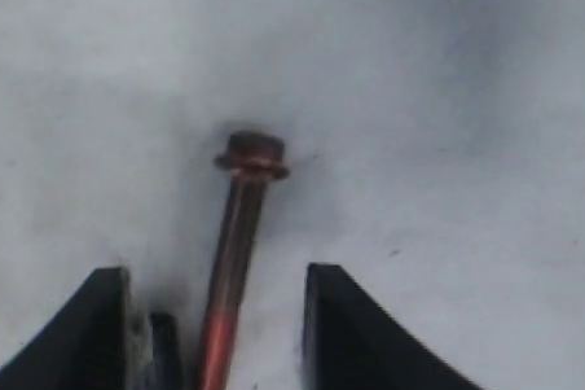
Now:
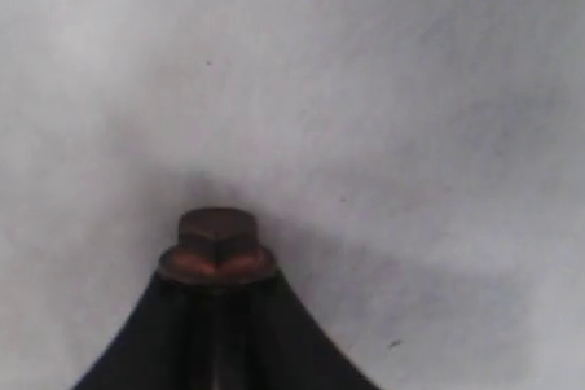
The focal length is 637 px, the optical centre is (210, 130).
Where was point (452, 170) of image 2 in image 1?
[487, 130]
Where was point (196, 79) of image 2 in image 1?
[345, 41]
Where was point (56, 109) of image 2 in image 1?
[254, 40]
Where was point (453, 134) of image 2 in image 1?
[493, 108]
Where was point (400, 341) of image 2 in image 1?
[434, 233]
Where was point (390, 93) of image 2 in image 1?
[460, 75]
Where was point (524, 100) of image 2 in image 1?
[538, 96]
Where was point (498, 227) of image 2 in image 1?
[508, 172]
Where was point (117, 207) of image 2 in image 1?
[276, 111]
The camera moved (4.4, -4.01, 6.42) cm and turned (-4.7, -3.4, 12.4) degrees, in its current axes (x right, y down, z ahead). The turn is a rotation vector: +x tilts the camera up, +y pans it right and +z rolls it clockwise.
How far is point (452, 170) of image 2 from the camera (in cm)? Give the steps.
Same point in image 1: (487, 130)
Lens distortion: small
Without the rotation = (487, 130) rotated by (4.7, 3.4, -12.4) degrees = (523, 11)
Parallax in y = 11 - 170 = -159 px
Pixels from centre = 11 - 130 = -119 px
Depth = (focal length · move down - pixels from centre · move ahead) / parallax = (637 · (-4.01) - (-119) · 6.42) / (-159) = (-2554.37 - (-763.98)) / (-159) = -1790.39 / (-159) = 11.3 cm
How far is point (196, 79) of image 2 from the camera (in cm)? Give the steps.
Same point in image 1: (345, 41)
Lens distortion: small
Without the rotation = (345, 41) rotated by (4.7, 3.4, -12.4) degrees = (359, -46)
Parallax in x = 359 - 196 = 163 px
Pixels from centre = 359 - 210 = 149 px
Depth = (focal length · move right - pixels from centre · move ahead) / parallax = (637 · 4.4 - 149 · 6.42) / 163 = (2802.8 - 956.58) / 163 = 1846.22 / 163 = 11.3 cm
